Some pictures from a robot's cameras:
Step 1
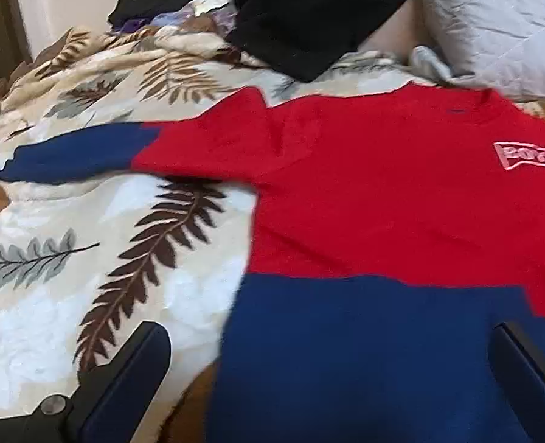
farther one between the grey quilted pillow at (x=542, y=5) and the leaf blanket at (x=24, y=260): the grey quilted pillow
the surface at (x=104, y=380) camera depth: 82 mm
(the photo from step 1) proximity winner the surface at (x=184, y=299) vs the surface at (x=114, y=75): the surface at (x=184, y=299)
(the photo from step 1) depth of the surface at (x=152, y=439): 184 mm
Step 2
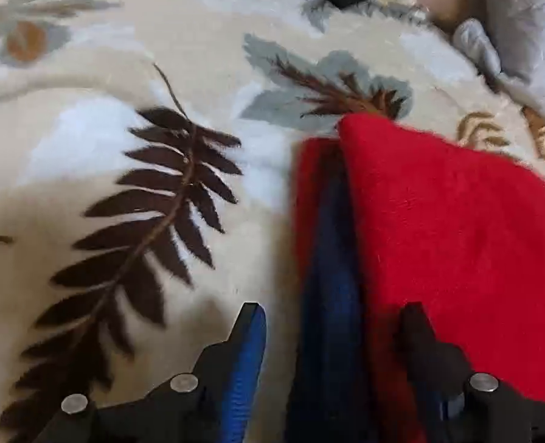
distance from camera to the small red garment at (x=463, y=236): 158 mm
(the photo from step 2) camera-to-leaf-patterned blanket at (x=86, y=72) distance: 171 mm
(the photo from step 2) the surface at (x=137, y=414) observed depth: 74 mm
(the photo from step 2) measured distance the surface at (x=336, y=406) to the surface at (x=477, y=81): 375 mm
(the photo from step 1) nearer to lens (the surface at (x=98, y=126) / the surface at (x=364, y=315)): the surface at (x=364, y=315)
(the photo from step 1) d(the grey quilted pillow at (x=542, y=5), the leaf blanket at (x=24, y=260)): 709 mm
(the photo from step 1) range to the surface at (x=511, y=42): 388 mm
